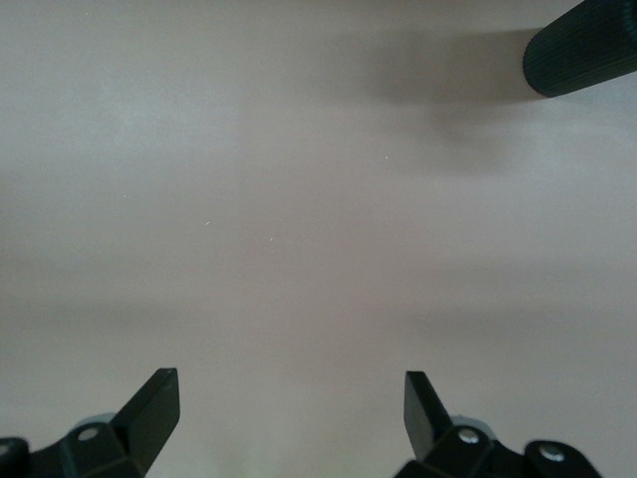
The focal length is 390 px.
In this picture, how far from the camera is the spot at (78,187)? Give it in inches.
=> 22.7 in
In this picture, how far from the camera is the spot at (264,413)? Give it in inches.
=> 24.8 in
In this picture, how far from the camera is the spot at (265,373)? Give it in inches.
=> 24.4 in
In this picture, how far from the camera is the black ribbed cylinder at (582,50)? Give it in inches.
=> 16.1 in
